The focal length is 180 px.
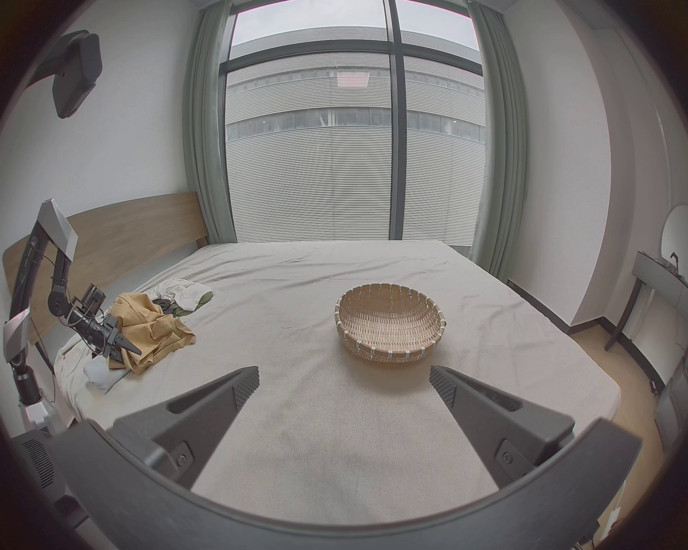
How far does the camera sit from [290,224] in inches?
57.88

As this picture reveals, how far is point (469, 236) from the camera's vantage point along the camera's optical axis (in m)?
1.382

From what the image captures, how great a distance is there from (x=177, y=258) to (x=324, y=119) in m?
1.538

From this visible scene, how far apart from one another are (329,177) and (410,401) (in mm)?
1460

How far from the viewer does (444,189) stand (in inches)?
49.20

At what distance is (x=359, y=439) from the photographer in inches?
9.51

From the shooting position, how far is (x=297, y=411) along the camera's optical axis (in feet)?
0.943

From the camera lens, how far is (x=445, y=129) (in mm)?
1065

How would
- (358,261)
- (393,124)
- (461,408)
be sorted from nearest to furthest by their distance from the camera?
(461,408), (358,261), (393,124)

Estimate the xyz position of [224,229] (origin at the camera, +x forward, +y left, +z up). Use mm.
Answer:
(1371, 998, 394)

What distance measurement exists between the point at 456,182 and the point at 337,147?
96.3 cm

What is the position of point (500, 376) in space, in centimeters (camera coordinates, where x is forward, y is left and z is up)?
(30.4, -35.0, -22.4)

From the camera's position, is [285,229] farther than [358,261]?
Yes

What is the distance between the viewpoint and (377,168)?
130.8 cm

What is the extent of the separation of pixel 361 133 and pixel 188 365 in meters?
1.645

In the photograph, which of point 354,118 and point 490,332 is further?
point 354,118

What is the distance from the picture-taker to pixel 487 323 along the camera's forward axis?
1.547 feet

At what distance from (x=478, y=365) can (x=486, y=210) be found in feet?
4.426

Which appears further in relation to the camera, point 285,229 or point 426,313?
point 285,229

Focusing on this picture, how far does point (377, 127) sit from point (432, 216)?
2.676 feet

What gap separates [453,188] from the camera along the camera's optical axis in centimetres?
124.2

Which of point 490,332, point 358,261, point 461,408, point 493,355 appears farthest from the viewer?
point 358,261

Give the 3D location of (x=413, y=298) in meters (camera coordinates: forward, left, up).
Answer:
(0.532, -0.208, -0.064)
